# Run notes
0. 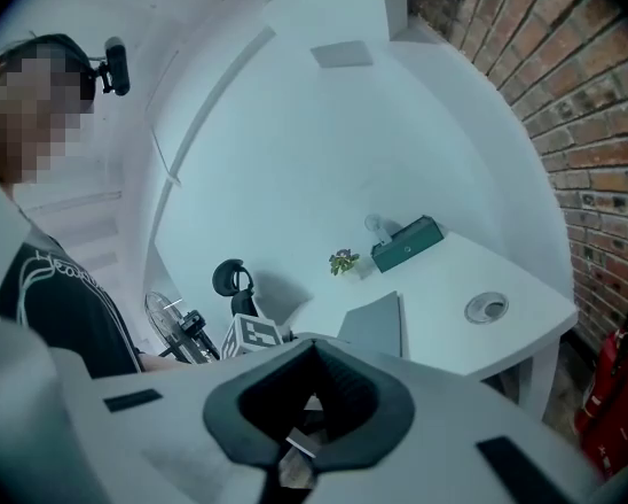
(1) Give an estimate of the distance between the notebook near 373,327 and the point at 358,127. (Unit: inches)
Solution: about 27.5 inches
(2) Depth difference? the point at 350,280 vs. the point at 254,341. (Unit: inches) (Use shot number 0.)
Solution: about 19.5 inches
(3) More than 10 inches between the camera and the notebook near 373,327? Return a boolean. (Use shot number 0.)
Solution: true
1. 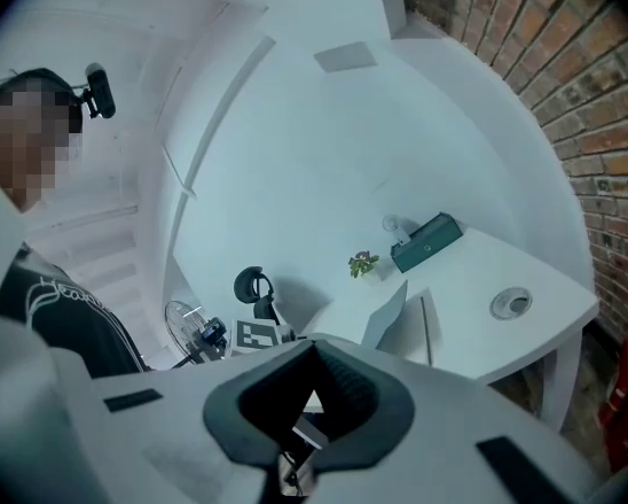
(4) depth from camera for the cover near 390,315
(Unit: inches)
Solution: about 14.7 inches
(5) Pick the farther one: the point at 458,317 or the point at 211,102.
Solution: the point at 211,102
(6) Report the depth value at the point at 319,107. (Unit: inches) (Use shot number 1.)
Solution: about 24.8 inches
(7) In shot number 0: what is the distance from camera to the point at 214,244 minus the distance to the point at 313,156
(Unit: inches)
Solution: about 15.4 inches
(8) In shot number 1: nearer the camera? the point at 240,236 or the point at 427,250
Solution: the point at 427,250
